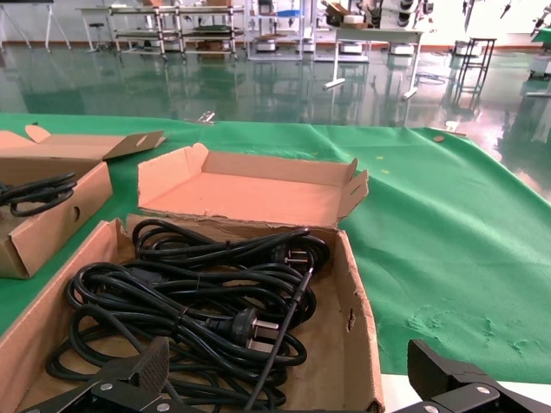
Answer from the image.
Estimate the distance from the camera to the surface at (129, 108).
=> 9.4 ft
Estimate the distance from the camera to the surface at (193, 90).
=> 10.7 ft
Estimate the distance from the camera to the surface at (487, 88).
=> 10.9 ft
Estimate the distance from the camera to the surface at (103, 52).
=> 15.3 ft
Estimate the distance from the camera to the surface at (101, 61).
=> 14.1 ft
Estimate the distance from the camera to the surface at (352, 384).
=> 0.8 ft
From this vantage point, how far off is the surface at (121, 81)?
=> 11.6 ft
